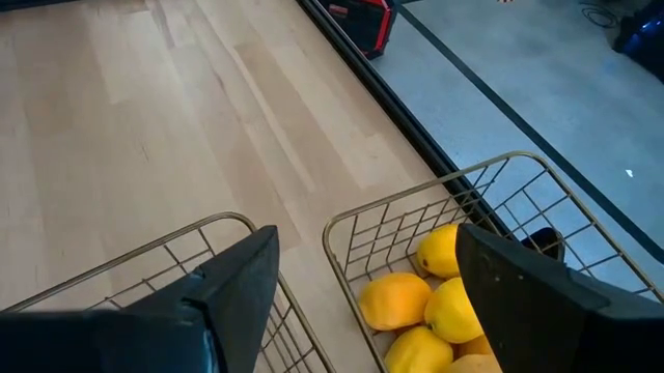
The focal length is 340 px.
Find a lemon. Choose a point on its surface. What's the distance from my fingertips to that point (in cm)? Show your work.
Where the fingertips would meet: at (363, 242), depth ~ 10.9 cm
Lemon: at (437, 250), depth ~ 33.5 cm
Forward = object depth - fingertip depth = 33.5 - 10.9 = 22.6 cm
Right of the fingertips ~ 9.5 cm
Down from the fingertips ~ 4.6 cm
Total distance = sqrt(forward**2 + right**2 + down**2) = sqrt(22.6**2 + 9.5**2 + 4.6**2) = 24.9 cm
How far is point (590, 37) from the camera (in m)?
2.25
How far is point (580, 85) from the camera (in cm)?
196.7
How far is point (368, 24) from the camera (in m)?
1.66
